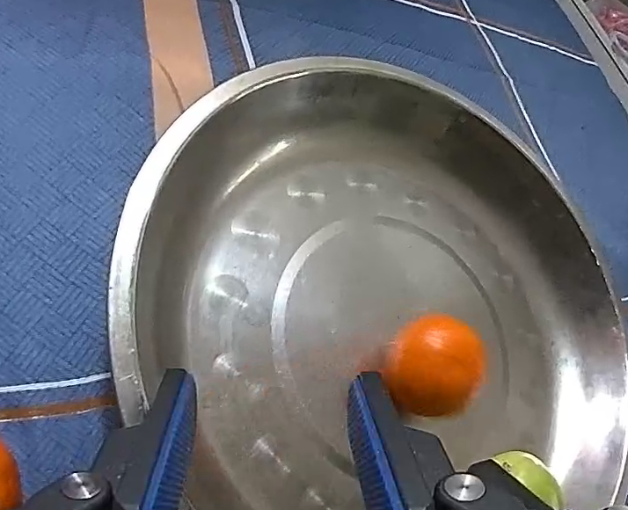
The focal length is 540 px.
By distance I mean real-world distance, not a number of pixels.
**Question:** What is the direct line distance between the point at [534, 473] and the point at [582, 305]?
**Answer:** The distance is about 11.1 cm.

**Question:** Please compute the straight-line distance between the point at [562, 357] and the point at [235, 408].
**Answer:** Around 16.7 cm.

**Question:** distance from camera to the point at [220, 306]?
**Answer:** Close to 18.4 cm.

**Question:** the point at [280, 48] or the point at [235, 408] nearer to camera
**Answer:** Should be the point at [235, 408].

